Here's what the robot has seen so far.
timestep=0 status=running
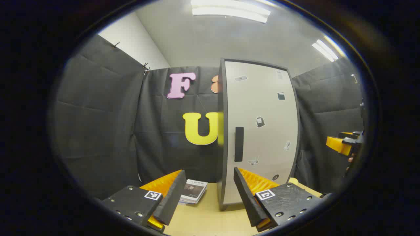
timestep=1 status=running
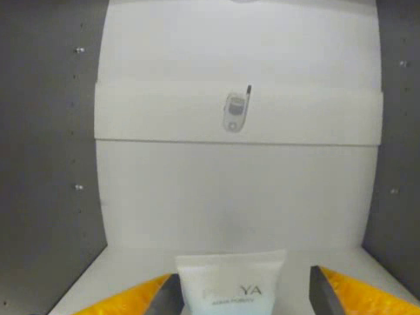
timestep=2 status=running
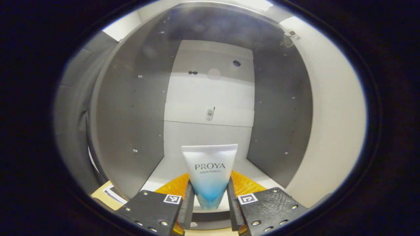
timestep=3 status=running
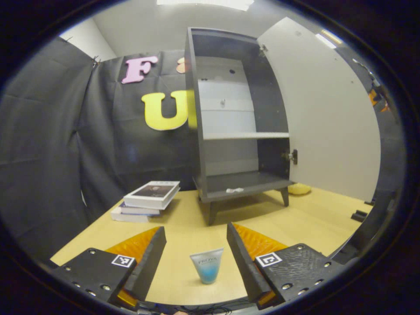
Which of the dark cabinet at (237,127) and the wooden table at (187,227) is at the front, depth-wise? wooden table
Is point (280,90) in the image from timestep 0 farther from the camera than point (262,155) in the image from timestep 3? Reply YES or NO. YES
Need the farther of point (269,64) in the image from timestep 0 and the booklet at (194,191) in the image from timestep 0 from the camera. booklet at (194,191) in the image from timestep 0
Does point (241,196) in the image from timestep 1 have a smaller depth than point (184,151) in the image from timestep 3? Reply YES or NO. NO
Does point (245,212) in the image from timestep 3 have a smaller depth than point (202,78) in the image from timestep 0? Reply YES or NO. YES
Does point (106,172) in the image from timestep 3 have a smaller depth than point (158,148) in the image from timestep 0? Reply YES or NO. YES
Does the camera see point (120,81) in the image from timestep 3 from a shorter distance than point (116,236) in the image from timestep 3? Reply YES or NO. NO
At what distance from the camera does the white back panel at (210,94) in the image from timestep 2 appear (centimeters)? 34.4
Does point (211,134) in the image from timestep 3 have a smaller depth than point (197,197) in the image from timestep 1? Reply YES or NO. YES
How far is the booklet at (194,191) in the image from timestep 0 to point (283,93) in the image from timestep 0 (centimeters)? 86.7
